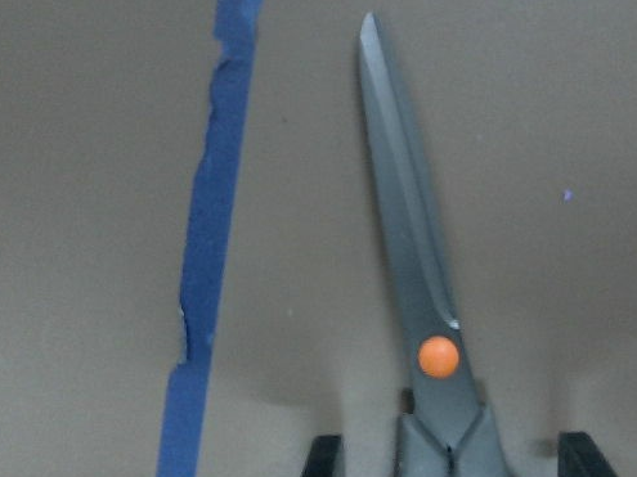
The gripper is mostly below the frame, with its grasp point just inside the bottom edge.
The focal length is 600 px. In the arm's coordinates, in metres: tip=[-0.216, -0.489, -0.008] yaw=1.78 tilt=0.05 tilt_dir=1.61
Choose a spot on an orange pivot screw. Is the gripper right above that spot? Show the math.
Orange pivot screw: at (438, 358)
Spot straight below the gripper: (450, 462)
Error right in the picture ≈ -0.003 m
Error up in the picture ≈ 0.032 m
Picture right, in the arm's axes = (cos(yaw), sin(yaw)) = (cos(1.78), sin(1.78)) = (-0.208, 0.978)
Picture up, in the arm's axes = (-sin(yaw), cos(yaw)) = (-0.978, -0.208)
Move = error right × picture right + error up × picture up = -0.003 × (-0.208, 0.978) + 0.032 × (-0.978, -0.208) = (-0.031, -0.010) m
Target = tip + move = (-0.216, -0.489) + (-0.031, -0.010) = (-0.247, -0.499) m
Length of the move = √((-0.031)² + (-0.010)²) = 0.033 m
Lined up (within 0.02 m)? 0.033 ≥ 0.02, so no
